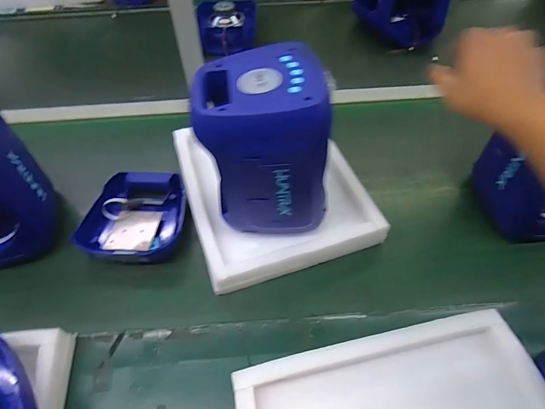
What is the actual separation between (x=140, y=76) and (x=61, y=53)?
0.979ft

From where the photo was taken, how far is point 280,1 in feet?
3.735

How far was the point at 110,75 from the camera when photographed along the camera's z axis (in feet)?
4.830

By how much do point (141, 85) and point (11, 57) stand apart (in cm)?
46.0

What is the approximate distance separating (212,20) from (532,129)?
0.918 m

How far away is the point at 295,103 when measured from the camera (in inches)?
16.02

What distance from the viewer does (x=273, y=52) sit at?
467mm

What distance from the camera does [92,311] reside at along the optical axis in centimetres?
79.1

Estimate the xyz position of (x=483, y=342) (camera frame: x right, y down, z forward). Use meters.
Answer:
(0.269, 0.176, 0.444)

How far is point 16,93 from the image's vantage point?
4.451 feet

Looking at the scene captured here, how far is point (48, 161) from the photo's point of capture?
68.5cm

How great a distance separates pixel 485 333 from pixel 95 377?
0.509 m

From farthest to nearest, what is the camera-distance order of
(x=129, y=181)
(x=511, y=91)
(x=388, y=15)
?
(x=388, y=15) > (x=129, y=181) > (x=511, y=91)

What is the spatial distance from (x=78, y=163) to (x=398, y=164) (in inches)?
31.19

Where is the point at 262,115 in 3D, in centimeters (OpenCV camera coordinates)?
(-1.1, -10.5, 41.0)

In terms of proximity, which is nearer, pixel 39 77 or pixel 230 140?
pixel 230 140

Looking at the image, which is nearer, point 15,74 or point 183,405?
point 183,405

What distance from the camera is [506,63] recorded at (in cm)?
36.8

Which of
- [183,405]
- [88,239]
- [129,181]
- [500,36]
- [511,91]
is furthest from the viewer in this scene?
[129,181]

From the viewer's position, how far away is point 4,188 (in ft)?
1.653

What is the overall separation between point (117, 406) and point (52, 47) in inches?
55.53

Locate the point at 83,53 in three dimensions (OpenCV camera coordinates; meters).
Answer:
(-0.756, -0.603, 1.396)
